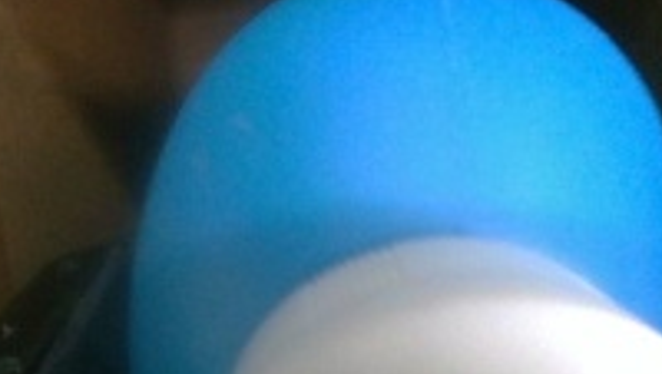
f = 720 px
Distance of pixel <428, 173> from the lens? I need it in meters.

The depth is 0.075 m.

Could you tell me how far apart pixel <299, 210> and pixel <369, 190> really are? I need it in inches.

About 0.3 in, straight-line.

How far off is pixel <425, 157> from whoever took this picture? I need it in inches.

It's roughly 3.0 in from the lens.

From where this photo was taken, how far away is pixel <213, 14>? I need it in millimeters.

245 mm or so.

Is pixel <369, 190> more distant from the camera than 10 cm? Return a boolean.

False

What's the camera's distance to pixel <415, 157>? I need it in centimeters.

7.6 cm, roughly.

